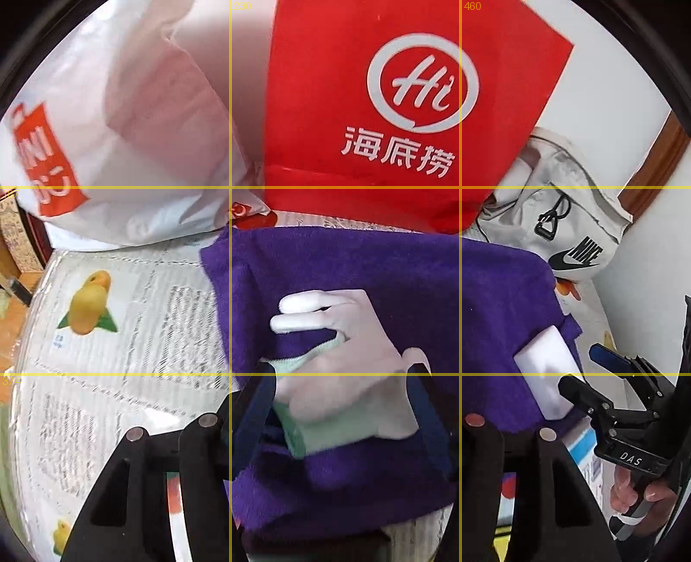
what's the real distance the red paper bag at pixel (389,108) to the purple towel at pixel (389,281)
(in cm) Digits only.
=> 14.4
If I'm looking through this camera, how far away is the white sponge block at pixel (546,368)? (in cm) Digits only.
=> 18.2
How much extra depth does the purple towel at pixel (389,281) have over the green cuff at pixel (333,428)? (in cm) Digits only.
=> 9.1
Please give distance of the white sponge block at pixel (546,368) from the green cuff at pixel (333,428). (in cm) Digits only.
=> 19.7
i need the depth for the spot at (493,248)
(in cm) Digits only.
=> 24.7
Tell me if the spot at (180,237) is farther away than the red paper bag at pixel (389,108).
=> yes
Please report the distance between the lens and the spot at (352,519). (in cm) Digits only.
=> 10.8
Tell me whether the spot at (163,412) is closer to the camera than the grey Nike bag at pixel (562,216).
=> yes
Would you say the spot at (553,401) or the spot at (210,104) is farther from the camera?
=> spot at (553,401)
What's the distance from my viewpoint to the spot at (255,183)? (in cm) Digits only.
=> 23.6
